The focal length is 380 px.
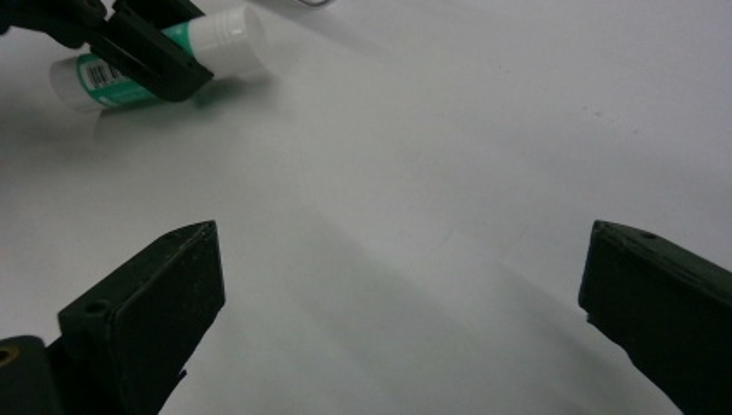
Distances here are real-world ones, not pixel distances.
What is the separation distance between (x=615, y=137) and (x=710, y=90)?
0.047 metres

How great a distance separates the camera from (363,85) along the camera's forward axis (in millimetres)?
177

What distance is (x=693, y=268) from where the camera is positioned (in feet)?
0.212

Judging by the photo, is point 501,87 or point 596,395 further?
point 501,87

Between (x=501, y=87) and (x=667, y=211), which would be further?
(x=501, y=87)

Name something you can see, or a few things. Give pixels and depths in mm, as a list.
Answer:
- glue stick (220, 33): 155 mm

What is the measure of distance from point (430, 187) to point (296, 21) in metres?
0.136

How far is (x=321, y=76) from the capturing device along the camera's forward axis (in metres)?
0.184

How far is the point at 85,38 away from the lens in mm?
137

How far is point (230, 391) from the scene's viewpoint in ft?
0.368

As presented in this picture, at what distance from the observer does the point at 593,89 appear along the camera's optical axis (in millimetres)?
158

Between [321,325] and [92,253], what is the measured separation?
0.099 m

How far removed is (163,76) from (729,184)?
0.215 m

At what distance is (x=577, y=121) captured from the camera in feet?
0.492

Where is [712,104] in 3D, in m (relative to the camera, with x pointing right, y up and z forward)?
(0.136, 0.040, 0.146)

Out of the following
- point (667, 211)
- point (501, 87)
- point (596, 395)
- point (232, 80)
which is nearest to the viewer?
point (596, 395)

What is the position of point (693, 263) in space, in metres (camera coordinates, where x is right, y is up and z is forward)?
(0.058, -0.010, 0.066)

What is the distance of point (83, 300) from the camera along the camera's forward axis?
0.058 m
